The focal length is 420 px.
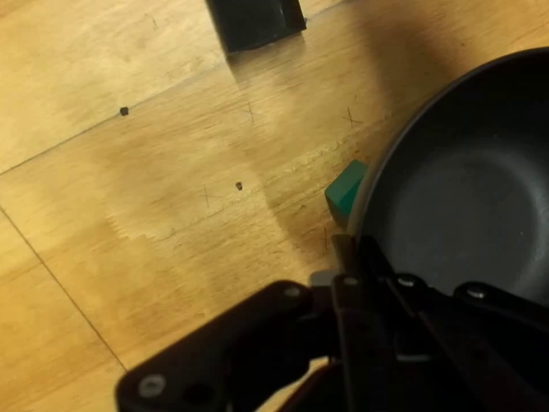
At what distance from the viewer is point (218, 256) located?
0.299m

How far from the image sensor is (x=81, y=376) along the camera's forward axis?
313mm

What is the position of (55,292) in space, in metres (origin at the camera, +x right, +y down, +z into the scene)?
(-0.152, 0.060, 0.294)

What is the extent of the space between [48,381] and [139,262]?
11.6cm

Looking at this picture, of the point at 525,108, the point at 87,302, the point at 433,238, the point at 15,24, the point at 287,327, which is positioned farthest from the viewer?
the point at 87,302

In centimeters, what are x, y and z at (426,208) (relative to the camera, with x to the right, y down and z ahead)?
(7.7, 0.1, 21.2)

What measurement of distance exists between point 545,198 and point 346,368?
185 mm

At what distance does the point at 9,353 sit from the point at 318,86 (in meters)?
0.287

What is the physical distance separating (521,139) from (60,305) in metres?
0.304

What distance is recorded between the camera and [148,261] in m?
0.295

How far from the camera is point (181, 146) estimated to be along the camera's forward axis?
0.277 metres

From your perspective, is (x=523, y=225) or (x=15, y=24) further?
(x=15, y=24)

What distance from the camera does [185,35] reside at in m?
0.261

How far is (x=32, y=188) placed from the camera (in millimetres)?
275

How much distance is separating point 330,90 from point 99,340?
0.242 m

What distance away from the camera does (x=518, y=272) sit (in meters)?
0.223

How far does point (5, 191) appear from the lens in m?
0.274

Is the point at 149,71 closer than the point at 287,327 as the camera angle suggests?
No

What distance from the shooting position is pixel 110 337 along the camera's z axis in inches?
12.09

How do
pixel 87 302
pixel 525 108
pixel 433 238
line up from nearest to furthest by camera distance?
pixel 525 108 → pixel 433 238 → pixel 87 302

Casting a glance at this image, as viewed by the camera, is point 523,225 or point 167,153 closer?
point 523,225

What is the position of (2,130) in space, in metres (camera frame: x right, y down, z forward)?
(-0.170, -0.047, 0.264)

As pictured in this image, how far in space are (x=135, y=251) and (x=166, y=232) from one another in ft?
0.082
